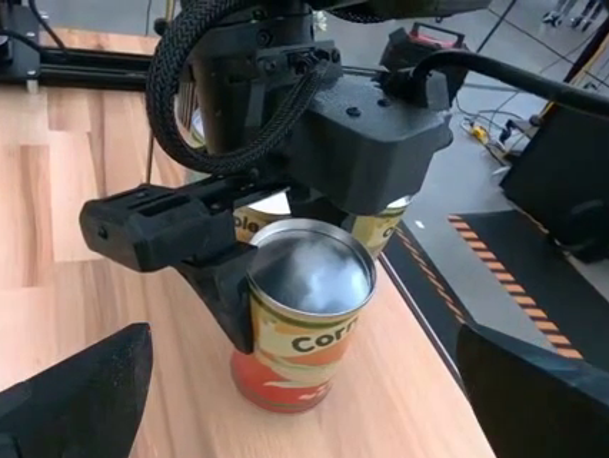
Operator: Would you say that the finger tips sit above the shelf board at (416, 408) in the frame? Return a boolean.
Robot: True.
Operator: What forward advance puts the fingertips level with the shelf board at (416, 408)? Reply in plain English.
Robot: Close to 17.7 centimetres.
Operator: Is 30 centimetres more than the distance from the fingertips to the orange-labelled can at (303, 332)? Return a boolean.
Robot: True
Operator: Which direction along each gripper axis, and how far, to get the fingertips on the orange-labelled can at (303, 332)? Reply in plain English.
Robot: Go 0.6 centimetres right, 6.1 centimetres down and 11.1 centimetres forward.
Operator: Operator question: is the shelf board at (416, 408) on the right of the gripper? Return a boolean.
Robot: True
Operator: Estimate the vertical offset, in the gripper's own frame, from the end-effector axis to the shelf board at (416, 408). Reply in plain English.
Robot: Should be 16.1 centimetres down.
